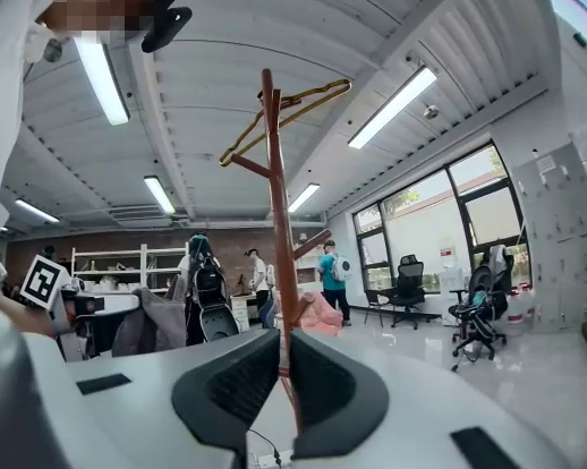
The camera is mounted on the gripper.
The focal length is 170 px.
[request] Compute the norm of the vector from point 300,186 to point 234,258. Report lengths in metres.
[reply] 2.46 m.
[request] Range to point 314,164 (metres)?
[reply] 2.89 m.
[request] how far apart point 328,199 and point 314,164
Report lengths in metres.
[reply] 1.66 m.
